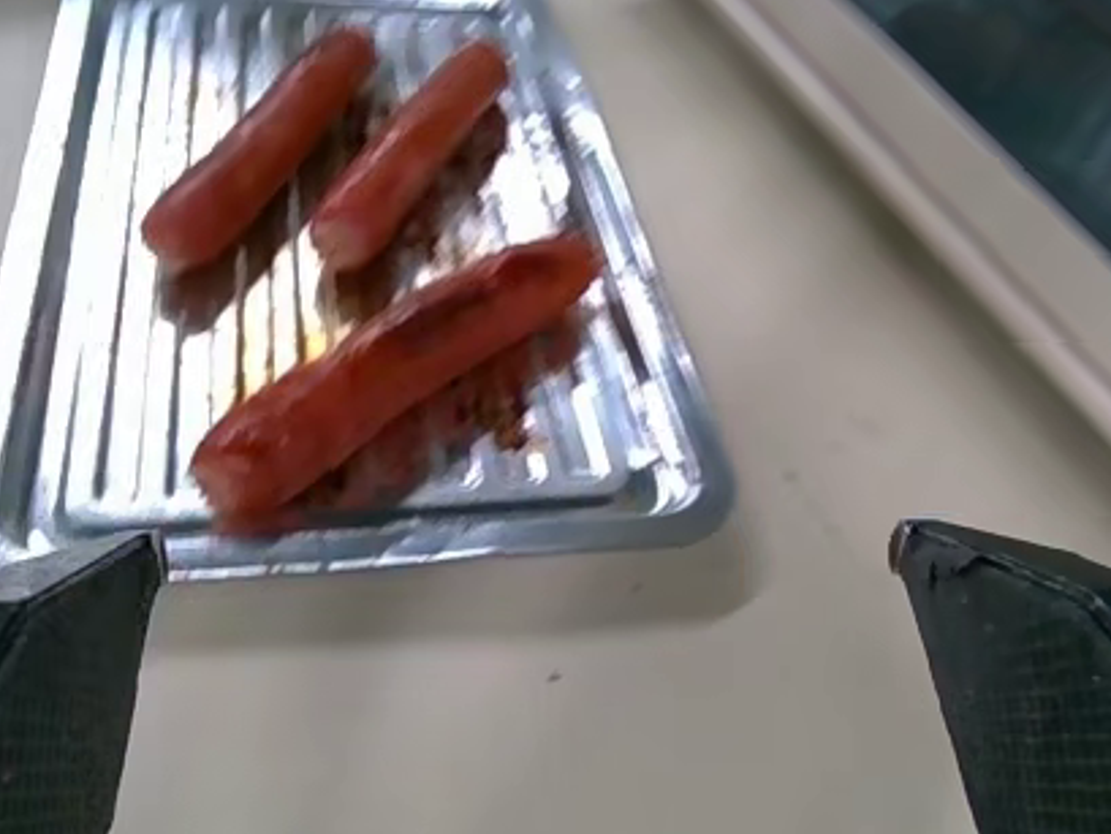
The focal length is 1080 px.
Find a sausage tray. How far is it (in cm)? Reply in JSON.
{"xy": [104, 384], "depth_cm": 21.5}
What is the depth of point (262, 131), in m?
0.26
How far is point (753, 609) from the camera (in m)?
0.21
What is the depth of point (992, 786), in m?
0.09
